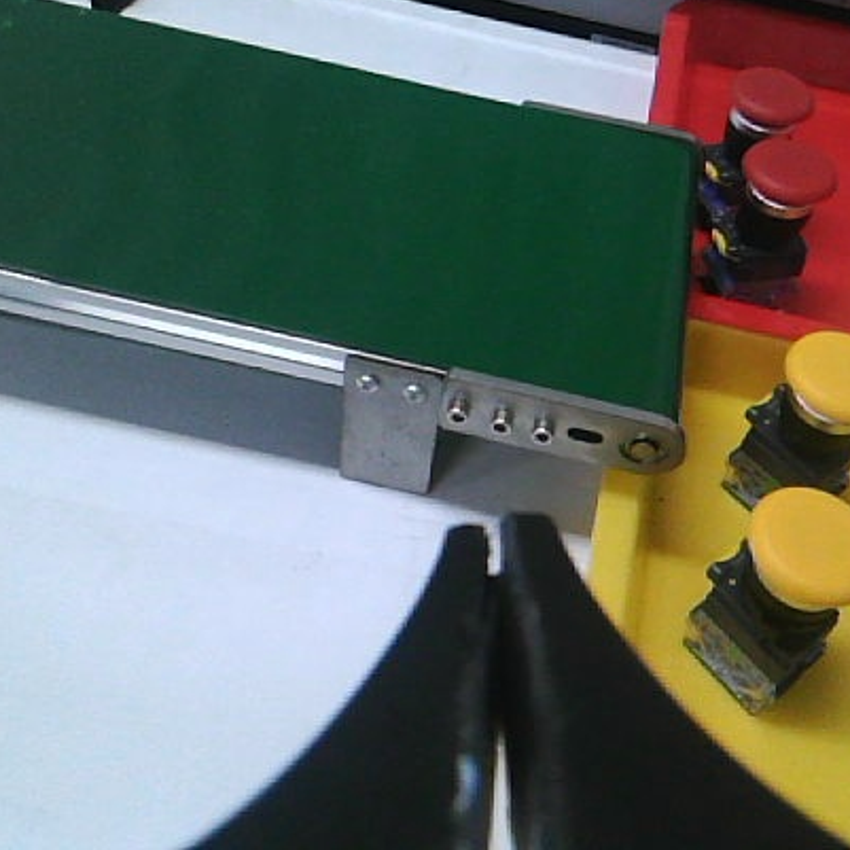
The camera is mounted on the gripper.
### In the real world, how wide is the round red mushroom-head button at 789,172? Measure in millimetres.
Around 36 millimetres.

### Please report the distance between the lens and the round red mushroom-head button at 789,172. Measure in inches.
Around 16 inches.

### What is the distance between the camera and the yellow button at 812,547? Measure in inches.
Around 12 inches.

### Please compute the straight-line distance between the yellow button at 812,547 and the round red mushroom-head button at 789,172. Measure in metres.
Around 0.17 metres.

